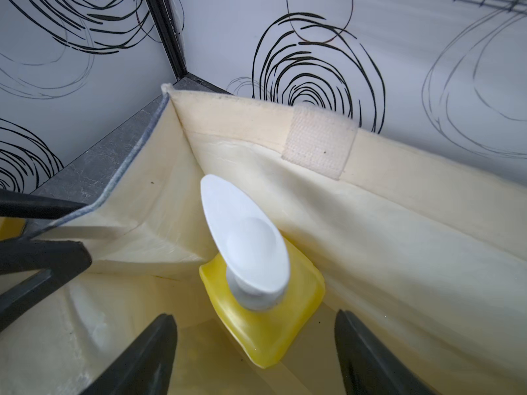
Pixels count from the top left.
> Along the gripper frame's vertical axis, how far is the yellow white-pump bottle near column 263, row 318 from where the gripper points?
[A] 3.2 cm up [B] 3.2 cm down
B
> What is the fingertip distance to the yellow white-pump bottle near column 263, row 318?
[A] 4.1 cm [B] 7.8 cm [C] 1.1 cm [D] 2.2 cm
A
